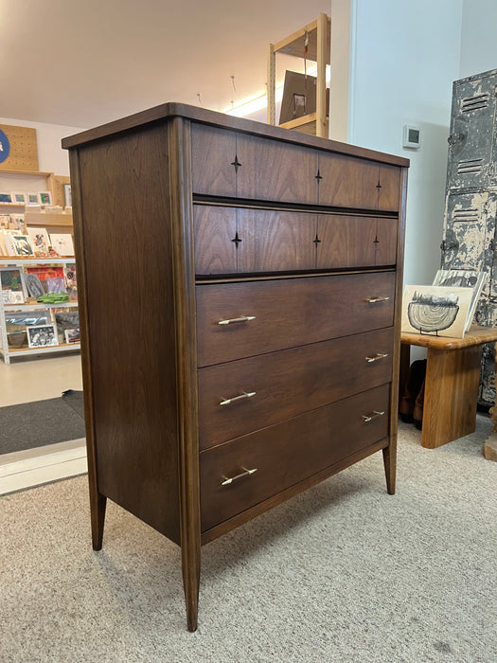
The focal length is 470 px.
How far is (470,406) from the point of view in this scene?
2.46 metres

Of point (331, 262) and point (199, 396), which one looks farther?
point (331, 262)

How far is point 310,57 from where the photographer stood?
2775 mm

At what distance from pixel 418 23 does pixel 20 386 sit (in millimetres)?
3413

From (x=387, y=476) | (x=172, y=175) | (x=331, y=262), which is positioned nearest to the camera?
(x=172, y=175)

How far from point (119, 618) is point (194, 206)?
1074 millimetres

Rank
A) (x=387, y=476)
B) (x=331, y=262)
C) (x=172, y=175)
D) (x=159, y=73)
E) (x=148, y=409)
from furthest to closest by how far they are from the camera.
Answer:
1. (x=159, y=73)
2. (x=387, y=476)
3. (x=331, y=262)
4. (x=148, y=409)
5. (x=172, y=175)

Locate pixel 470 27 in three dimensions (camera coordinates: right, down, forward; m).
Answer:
(1.31, -1.79, 2.76)

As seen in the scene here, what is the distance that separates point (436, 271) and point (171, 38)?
123 inches

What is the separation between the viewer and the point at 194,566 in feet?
3.80

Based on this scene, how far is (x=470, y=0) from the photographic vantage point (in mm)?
2740

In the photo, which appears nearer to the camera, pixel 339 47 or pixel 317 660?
pixel 317 660

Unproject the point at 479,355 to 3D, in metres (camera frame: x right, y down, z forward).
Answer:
(1.22, 0.13, 2.47)

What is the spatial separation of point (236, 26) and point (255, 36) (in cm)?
28

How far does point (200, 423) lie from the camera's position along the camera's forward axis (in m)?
1.15

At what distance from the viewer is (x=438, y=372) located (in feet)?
7.36

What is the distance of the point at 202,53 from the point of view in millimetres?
4477

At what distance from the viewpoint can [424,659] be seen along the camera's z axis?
1.09m

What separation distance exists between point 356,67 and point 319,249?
138cm

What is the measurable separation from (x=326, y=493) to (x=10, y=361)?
3.50m

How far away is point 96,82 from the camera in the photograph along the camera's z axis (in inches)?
208

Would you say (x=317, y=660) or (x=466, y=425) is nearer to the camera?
(x=317, y=660)

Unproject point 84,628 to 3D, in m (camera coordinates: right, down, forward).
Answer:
(-0.42, 0.76, 1.19)
